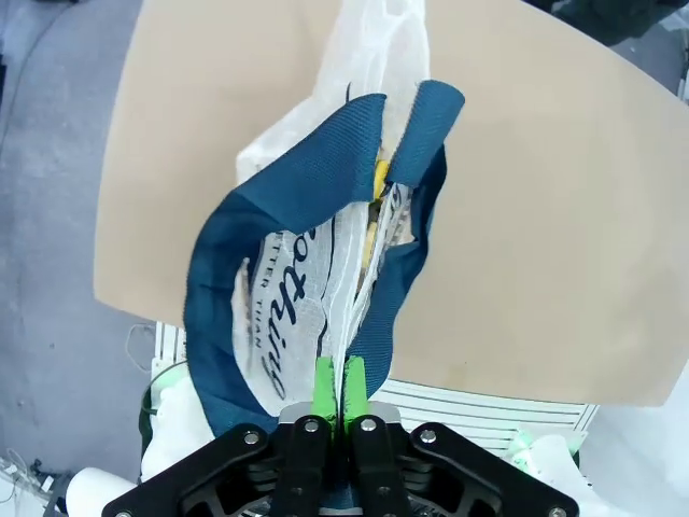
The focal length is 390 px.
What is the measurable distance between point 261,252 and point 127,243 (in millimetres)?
455

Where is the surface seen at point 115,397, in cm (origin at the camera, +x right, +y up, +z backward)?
(-111.3, -65.2, -159.6)

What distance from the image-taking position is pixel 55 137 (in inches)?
48.71

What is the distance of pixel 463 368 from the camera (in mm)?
583

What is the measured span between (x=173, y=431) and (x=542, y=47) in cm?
87.6

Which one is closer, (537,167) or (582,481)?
(537,167)

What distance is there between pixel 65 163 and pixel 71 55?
17.94 inches

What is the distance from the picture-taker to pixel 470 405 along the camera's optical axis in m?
0.781

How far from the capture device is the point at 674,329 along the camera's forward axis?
22.81 inches

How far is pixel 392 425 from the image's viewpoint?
4.28 inches

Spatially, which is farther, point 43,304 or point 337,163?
point 43,304

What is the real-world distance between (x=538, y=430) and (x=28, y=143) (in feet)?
6.898

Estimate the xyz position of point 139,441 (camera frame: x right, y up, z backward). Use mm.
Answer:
(-1058, -914, -1678)

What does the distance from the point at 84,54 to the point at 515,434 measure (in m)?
1.935

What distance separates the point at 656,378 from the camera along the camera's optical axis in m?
0.613

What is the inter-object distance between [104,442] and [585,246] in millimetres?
2266

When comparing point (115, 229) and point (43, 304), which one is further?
point (43, 304)

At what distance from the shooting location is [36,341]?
149.2 centimetres

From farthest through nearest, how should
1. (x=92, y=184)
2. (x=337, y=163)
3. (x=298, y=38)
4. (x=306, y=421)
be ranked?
(x=92, y=184), (x=298, y=38), (x=337, y=163), (x=306, y=421)

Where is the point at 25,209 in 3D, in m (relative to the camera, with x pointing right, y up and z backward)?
(-1.424, 0.242, -1.313)

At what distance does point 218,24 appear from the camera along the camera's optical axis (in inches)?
17.02

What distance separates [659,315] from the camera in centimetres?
56.8

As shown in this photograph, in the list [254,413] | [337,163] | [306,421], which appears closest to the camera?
[306,421]
